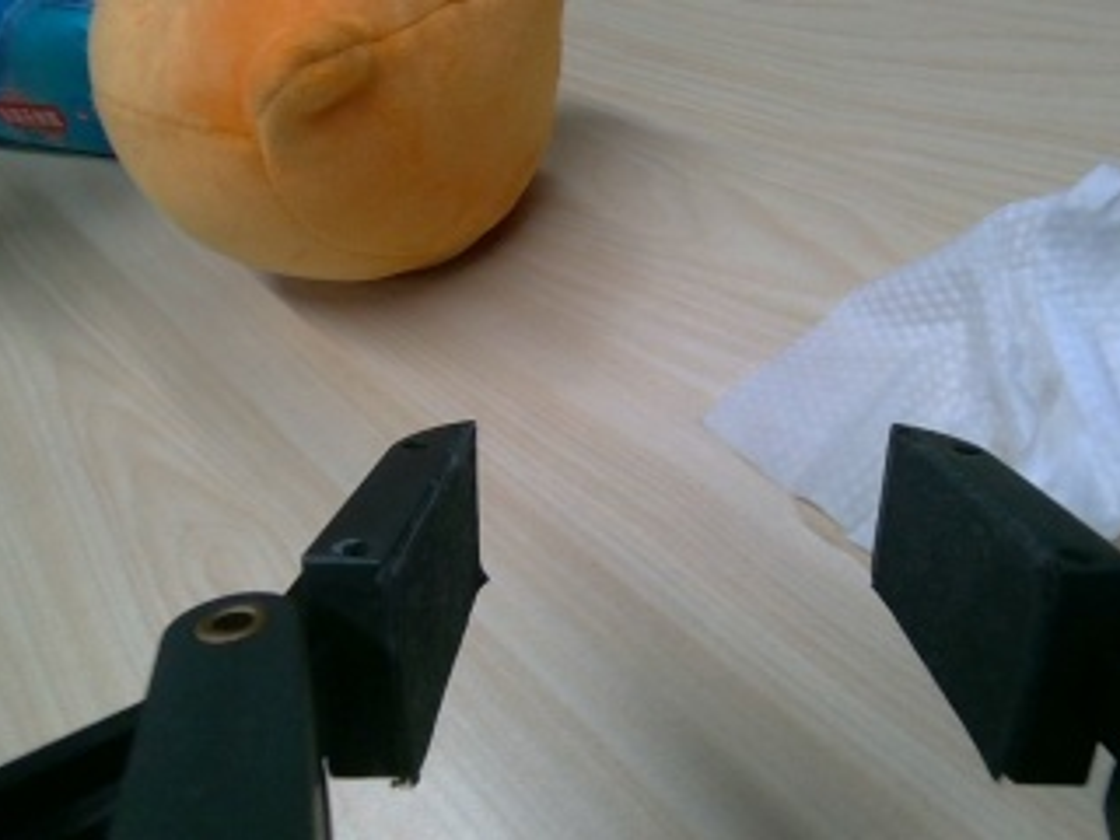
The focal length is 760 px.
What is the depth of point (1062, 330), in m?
0.15
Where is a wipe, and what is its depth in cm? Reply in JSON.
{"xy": [1114, 341], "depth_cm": 16.1}
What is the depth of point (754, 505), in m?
0.17
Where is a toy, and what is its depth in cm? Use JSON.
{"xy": [330, 127], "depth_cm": 17.6}
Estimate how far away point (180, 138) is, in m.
0.19
